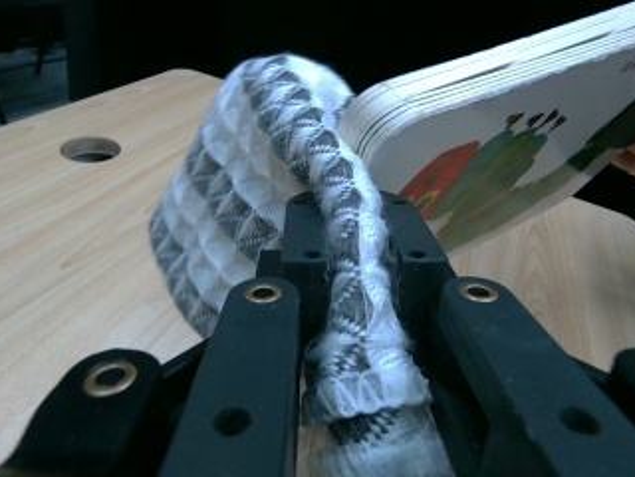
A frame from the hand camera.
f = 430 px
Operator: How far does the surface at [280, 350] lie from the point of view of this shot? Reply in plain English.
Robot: Its depth is about 6.2 cm.
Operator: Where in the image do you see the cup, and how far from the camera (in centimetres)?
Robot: No cup in view, so I can't say.
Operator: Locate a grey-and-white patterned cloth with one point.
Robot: [266, 173]
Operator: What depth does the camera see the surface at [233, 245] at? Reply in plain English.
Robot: Close to 13.1 cm.
